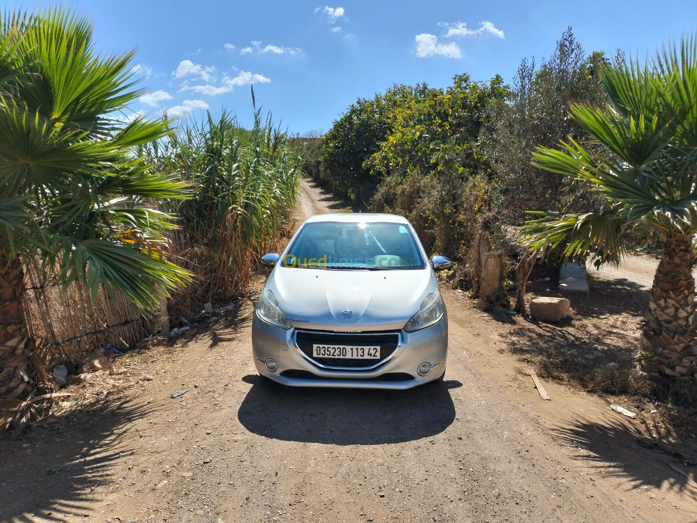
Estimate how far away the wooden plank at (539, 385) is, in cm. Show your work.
Edge pixels: (531, 372), (548, 400)
True size ~ 34.5 cm
Size in pixels = sqrt((548 - 531)**2 + (400 - 372)**2) = 33 px
Focal length ~ 480 px
Distance from the camera = focal length * true size / size in pixels = 480 * 34.5 / 33 = 501.8 cm
